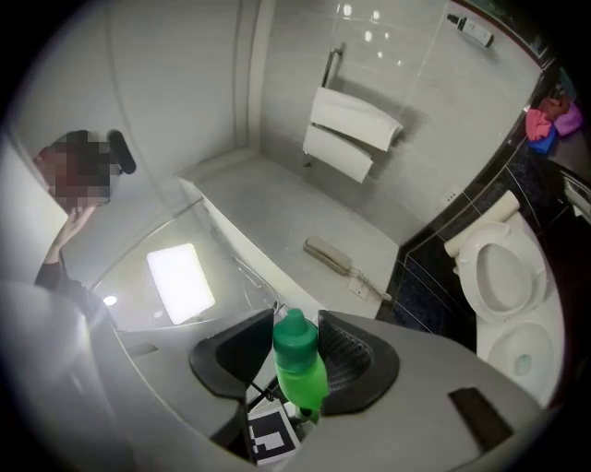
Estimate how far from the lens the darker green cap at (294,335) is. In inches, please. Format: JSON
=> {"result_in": 3.7}
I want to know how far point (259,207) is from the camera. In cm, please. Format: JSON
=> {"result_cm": 70.1}
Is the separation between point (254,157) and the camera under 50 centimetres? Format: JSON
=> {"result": false}
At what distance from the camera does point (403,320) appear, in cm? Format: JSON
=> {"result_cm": 49.7}
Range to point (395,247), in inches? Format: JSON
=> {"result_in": 28.6}
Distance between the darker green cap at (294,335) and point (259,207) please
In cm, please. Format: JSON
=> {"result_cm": 67.8}
